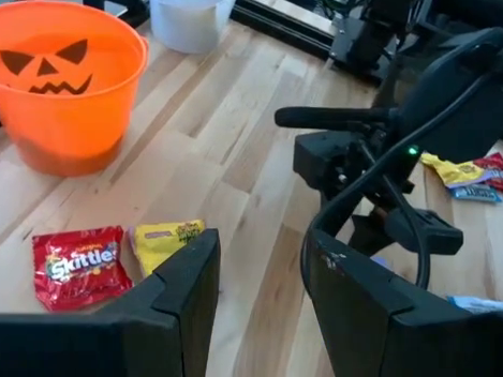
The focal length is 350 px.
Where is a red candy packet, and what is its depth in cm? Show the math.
Pixel: (80, 276)
Endpoints: (34, 275), (120, 264)
Size in the image = √((120 - 34)² + (275 - 264)²) = 87 px
Actual size ≈ 6.9 cm
Depth = focal length · actual size / size in the image = 350 · 6.9 / 87 = 27.8 cm
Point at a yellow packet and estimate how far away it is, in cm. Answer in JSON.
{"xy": [162, 238], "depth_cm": 32.6}
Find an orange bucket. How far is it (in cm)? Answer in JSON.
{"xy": [55, 57], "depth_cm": 36.8}
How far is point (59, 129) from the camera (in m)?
0.291
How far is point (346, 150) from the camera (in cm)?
27.8
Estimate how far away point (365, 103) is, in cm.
58.9
